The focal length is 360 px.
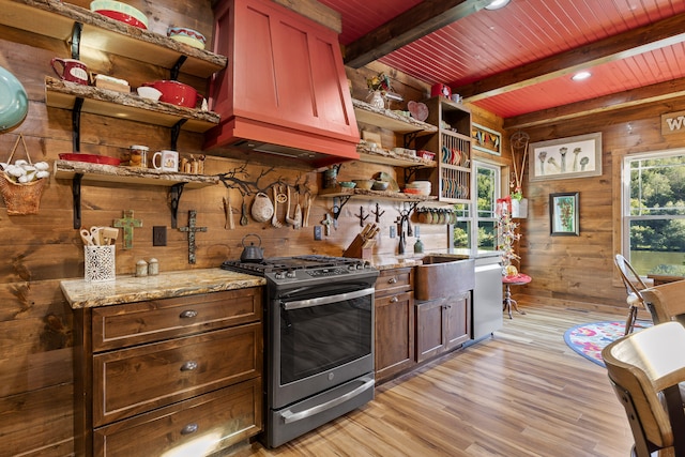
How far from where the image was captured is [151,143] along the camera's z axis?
2154mm

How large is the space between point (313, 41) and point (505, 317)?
3.98 m

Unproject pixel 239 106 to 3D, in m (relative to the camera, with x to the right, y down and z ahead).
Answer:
(-0.58, -0.69, 2.04)

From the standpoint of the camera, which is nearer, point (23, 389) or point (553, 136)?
point (23, 389)

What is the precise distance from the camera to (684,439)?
685mm

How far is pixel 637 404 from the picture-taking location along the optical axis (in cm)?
63

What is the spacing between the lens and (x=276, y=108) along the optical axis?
7.27 ft

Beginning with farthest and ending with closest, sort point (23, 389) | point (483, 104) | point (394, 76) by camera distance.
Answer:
point (483, 104) → point (394, 76) → point (23, 389)

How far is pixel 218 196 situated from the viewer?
2.42 meters

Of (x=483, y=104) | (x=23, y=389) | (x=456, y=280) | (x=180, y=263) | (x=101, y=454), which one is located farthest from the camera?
(x=483, y=104)

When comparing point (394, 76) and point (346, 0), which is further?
point (394, 76)

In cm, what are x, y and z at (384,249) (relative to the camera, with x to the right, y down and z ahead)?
(42, 21, 361)

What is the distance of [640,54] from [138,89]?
4.28 m

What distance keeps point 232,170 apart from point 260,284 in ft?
3.14

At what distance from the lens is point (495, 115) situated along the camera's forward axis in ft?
17.6

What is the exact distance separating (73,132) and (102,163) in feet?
1.05

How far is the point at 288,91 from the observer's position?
232 centimetres

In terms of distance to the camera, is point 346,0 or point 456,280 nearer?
point 346,0

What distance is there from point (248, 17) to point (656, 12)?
10.2ft

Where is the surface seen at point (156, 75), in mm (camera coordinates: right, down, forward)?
(-1116, -920, 2164)

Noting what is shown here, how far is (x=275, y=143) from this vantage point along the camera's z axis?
221 cm

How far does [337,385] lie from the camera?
2.21m

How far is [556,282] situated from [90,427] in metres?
5.76
